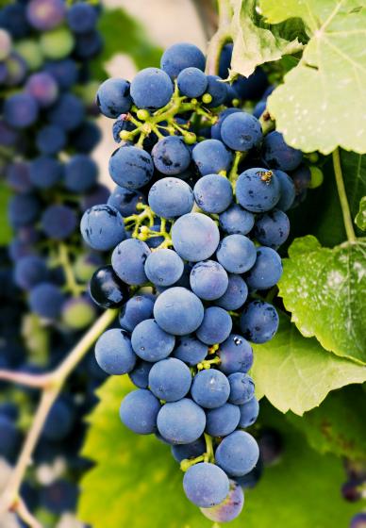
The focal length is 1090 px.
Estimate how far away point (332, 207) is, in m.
0.356
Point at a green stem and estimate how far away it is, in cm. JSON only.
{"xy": [342, 196], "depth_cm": 34.9}
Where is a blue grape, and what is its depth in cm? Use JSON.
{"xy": [178, 311], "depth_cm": 29.6}
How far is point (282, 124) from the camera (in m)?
0.304
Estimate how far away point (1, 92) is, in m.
0.478
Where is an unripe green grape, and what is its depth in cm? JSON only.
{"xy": [57, 43], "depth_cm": 47.6}
